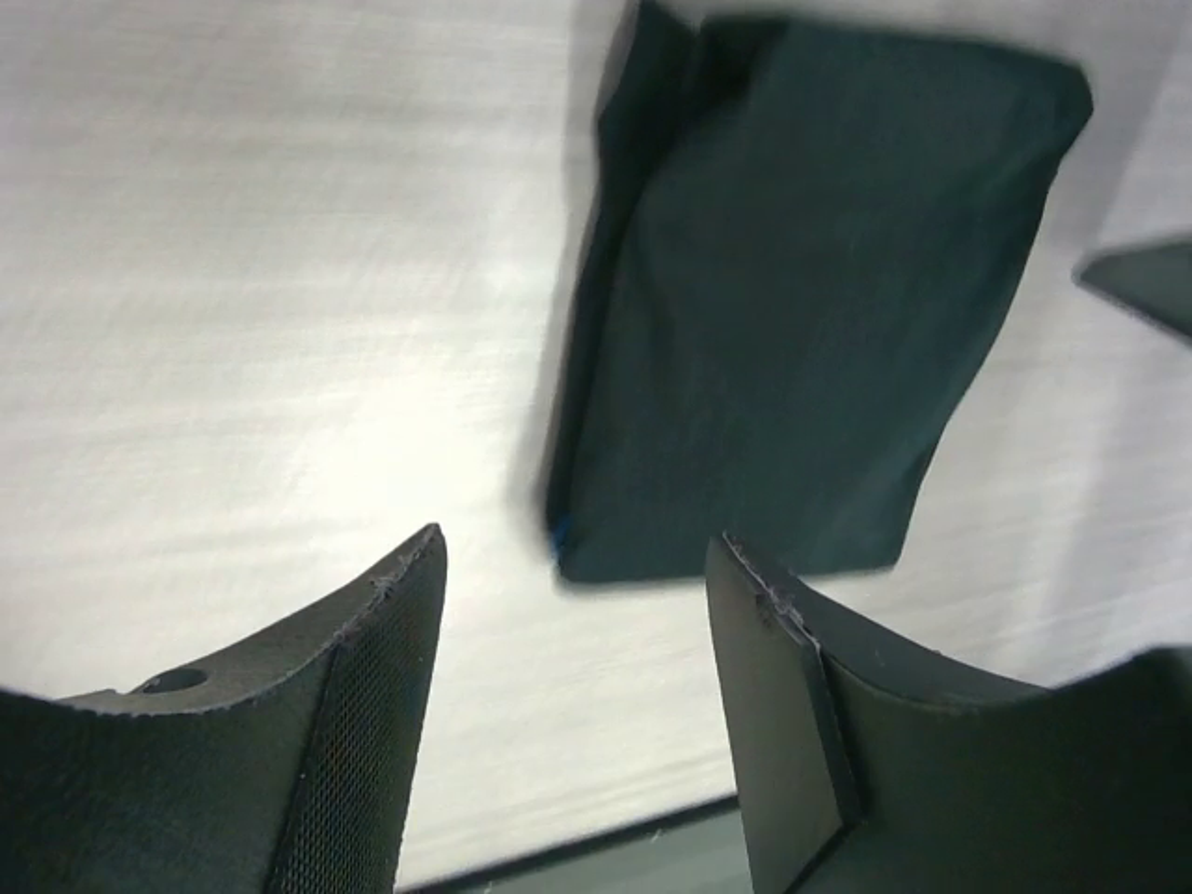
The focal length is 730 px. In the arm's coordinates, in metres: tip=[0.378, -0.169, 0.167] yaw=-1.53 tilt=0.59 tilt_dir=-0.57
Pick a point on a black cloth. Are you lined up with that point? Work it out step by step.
Black cloth: at (826, 190)
Going straight down, the gripper lands at: (441, 349)
Gap right in the image ≈ 0.156 m
Gap up in the image ≈ 0.056 m
Image right, in the arm's axes = (cos(yaw), sin(yaw)) = (cos(-1.53), sin(-1.53)) = (0.041, -0.999)
Image up, in the arm's axes = (-sin(yaw), cos(yaw)) = (0.999, 0.041)
Move = gap right * image right + gap up * image up = 0.156 * (0.041, -0.999) + 0.056 * (0.999, 0.041) = (0.062, -0.154) m
Goal = tip + move = (0.378, -0.169) + (0.062, -0.154) = (0.440, -0.323) m
Length of the move = sqrt(0.062^2 + (-0.154)^2) = 0.166 m
Lined up (within 0.02 m)? 0.166 >= 0.02, so no
